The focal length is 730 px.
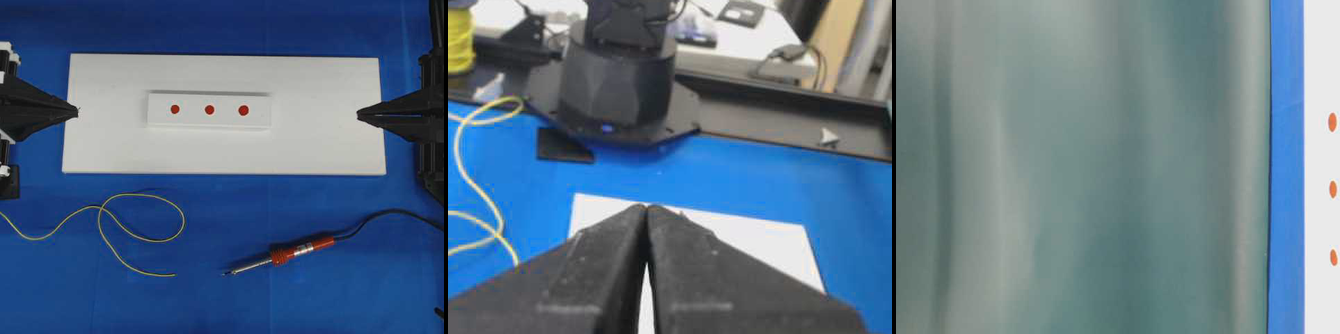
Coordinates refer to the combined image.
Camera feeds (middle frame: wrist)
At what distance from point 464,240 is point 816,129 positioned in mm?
440

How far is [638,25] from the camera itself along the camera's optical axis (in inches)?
25.02

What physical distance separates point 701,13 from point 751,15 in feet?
0.269

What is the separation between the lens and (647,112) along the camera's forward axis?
69.6cm

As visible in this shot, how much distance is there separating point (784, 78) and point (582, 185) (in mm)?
461

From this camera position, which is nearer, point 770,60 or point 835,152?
point 835,152

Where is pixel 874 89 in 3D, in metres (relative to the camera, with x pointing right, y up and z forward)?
(0.727, 0.277, 2.644)

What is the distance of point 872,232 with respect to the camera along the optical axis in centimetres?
66.4

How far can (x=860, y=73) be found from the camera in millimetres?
2447

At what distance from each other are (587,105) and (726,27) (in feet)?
1.578

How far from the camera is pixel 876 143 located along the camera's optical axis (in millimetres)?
828

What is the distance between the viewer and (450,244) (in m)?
0.548

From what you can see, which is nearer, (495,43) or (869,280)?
(869,280)

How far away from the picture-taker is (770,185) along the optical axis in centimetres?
70.9

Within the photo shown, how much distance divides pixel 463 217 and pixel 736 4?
0.727 metres

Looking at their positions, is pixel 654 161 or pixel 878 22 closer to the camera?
pixel 654 161

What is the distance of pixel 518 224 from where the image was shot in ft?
1.928

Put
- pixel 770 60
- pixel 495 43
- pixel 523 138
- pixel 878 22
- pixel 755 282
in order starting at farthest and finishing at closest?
1. pixel 878 22
2. pixel 770 60
3. pixel 495 43
4. pixel 523 138
5. pixel 755 282

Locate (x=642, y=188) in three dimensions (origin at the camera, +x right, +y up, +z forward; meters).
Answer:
(-0.025, -0.020, 0.668)

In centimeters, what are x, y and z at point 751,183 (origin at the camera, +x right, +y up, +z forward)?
(7.8, -1.5, 70.7)

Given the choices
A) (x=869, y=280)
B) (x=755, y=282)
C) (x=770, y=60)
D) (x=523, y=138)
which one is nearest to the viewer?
(x=755, y=282)

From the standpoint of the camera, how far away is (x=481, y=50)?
85.0 cm

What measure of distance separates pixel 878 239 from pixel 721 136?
0.206m
